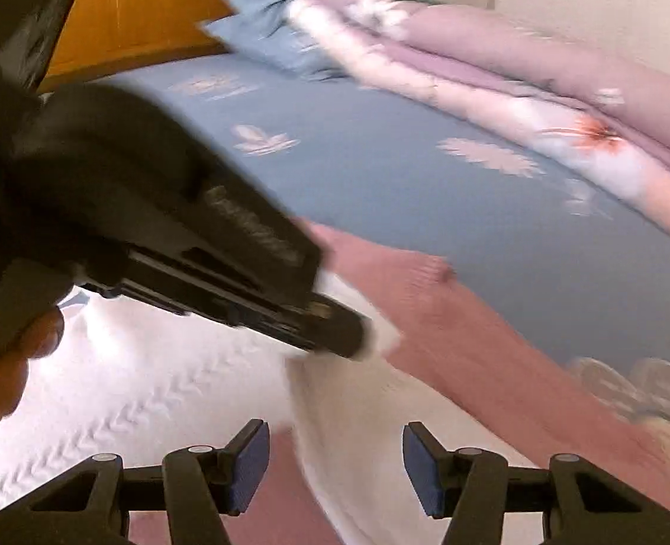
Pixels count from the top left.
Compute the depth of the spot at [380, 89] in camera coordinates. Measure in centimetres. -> 84.3 cm
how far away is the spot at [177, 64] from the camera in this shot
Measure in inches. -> 40.3 in
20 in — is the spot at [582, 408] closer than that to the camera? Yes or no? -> yes
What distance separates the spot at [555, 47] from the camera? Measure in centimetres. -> 56.5 cm
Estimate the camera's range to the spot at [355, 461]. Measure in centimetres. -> 20.5 cm
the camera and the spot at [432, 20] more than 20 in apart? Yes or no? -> yes
